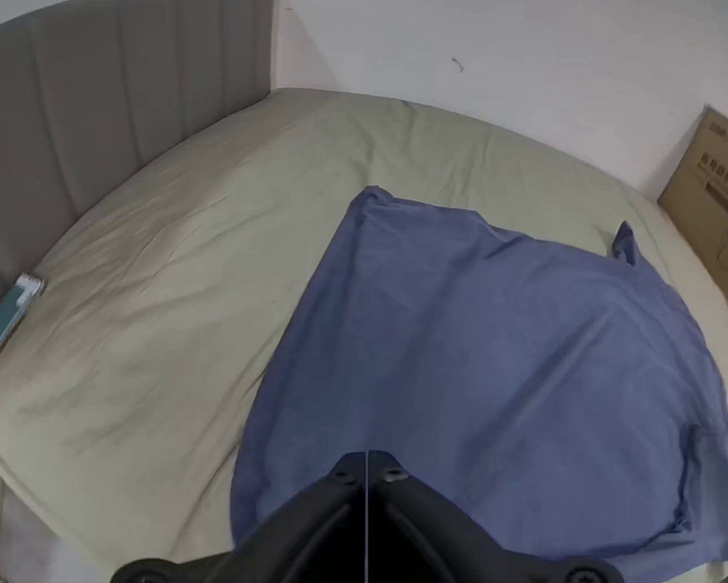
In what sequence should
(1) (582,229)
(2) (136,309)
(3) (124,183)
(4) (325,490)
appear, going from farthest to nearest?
(1) (582,229)
(3) (124,183)
(2) (136,309)
(4) (325,490)

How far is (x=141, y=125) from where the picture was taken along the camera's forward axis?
438 millimetres

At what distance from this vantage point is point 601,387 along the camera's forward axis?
0.25 metres

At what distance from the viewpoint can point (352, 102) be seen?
81.2 centimetres

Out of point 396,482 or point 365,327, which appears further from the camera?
point 365,327

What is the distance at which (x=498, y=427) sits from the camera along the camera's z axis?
0.713ft

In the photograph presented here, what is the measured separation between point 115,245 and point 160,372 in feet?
0.72

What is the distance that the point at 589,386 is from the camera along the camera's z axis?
0.823 feet

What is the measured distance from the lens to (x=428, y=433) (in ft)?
0.69

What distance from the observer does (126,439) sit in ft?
0.59

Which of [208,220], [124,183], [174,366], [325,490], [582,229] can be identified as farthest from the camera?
[582,229]

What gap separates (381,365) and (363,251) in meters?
0.14

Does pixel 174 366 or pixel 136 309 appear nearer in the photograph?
pixel 174 366

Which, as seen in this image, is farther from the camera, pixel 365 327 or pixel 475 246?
pixel 475 246

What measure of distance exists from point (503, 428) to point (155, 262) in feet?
1.25

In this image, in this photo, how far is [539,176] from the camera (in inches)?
24.88

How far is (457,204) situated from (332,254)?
0.23 meters

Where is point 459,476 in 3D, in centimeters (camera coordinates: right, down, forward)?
(6.8, 12.9, 19.3)

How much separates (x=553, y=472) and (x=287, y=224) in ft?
1.23

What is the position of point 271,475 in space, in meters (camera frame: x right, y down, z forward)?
(-0.061, 0.119, 0.179)

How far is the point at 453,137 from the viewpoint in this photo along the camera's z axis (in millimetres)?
697

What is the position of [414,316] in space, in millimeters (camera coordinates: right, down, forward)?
(46, 23, 287)

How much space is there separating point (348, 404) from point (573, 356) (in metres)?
0.23
